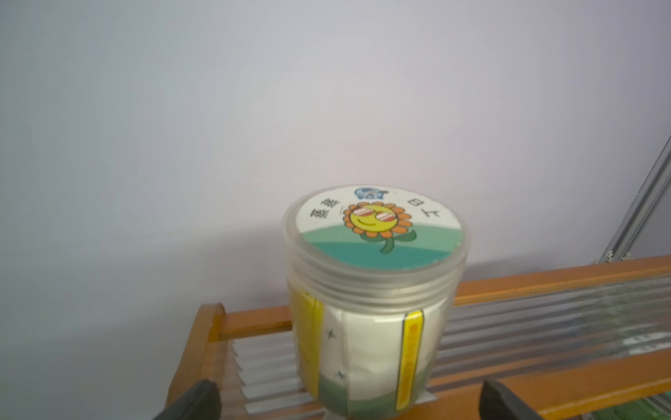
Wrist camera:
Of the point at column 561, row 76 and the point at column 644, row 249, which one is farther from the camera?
the point at column 644, row 249
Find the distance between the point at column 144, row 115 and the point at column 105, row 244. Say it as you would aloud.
thirteen centimetres
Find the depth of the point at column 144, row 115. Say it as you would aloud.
twenty-five centimetres
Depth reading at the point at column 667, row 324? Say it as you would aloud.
nineteen centimetres
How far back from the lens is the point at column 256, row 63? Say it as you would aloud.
twenty-six centimetres
